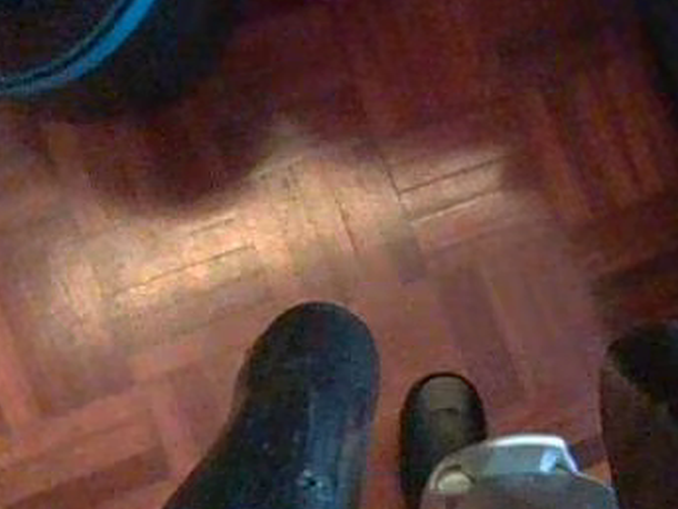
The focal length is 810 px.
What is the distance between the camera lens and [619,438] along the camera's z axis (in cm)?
9.4

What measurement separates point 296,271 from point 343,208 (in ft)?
0.210

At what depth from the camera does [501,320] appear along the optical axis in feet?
2.136

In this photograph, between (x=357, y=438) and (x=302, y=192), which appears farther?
(x=302, y=192)

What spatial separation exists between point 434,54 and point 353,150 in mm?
106

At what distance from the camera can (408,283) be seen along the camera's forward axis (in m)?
0.656

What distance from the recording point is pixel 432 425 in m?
0.618

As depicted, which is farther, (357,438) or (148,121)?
(148,121)

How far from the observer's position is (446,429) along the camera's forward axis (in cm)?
61.4

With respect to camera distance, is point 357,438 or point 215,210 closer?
point 357,438

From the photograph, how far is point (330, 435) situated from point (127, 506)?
61.2 cm

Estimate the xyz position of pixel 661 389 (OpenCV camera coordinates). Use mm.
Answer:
(34, 14, 80)

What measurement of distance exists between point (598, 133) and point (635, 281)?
12.8cm

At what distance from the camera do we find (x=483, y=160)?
0.666 metres

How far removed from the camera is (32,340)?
65.9 cm

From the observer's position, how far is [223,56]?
2.220ft

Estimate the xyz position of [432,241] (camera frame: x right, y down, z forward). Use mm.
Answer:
(77, -9, 660)

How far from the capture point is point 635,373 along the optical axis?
0.287ft

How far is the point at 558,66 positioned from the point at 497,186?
0.115 m

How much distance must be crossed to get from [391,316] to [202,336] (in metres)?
0.150

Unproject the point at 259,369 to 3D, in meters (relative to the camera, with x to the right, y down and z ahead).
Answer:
(-0.008, 0.012, 0.087)
